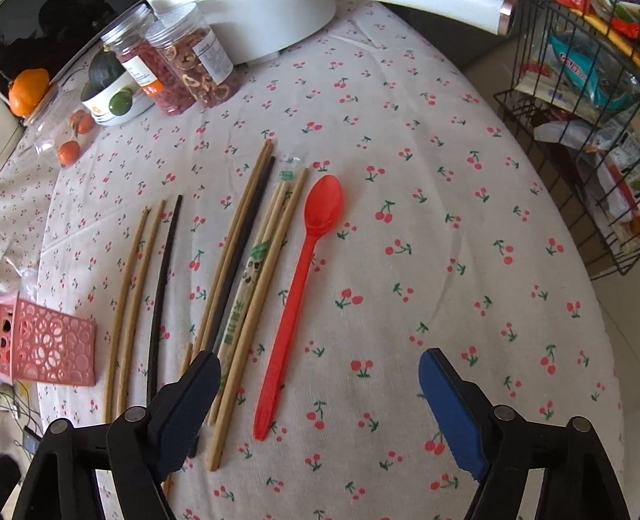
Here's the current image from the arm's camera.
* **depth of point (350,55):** 10.4 inches
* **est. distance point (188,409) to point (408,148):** 8.8 inches
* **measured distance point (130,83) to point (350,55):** 10.7 inches
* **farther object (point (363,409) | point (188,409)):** point (363,409)
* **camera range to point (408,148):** 8.5 inches
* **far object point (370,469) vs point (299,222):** point (299,222)
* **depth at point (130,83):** 10.2 inches
